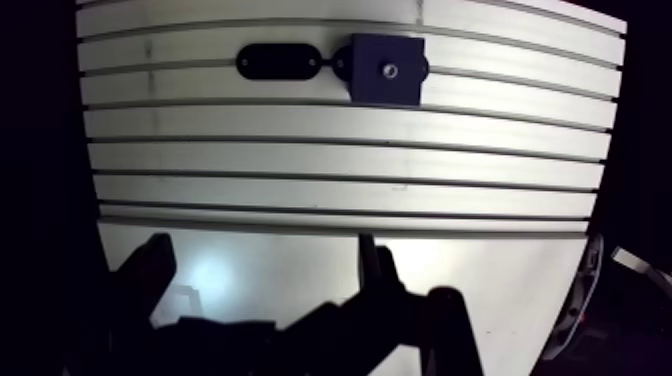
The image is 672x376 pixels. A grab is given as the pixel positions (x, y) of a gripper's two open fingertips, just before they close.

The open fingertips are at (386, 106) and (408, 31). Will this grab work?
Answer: Yes

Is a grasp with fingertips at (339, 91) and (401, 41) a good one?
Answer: No

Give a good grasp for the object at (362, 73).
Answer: [[383, 28], [385, 106]]

